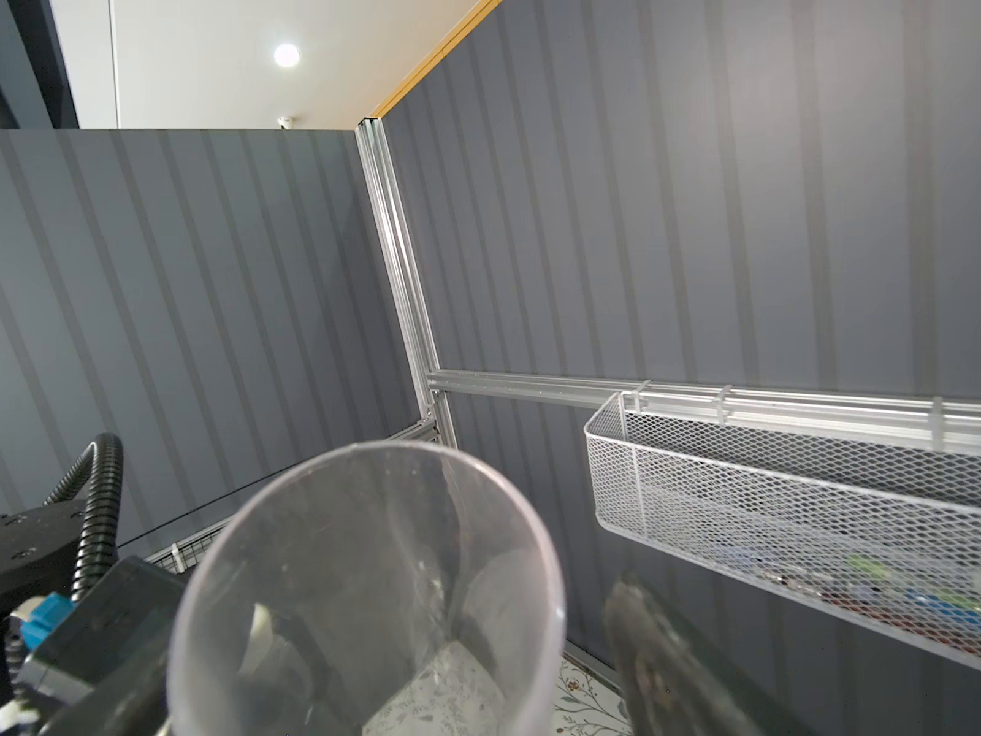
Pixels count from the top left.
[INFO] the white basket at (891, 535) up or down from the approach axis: Down.
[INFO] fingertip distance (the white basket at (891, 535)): 386 millimetres.
